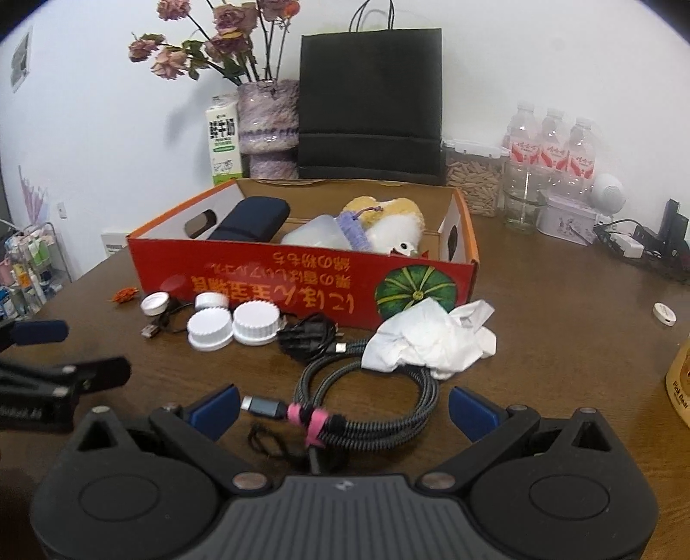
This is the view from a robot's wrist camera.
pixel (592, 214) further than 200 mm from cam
Yes.
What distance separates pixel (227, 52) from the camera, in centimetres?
38.7 cm, roughly.
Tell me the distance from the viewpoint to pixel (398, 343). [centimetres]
Maybe 20.0 cm.
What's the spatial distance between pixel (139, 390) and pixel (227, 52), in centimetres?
approx 54.0 cm
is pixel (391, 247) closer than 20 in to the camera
Yes.
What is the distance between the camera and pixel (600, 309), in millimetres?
Depth: 279 mm.
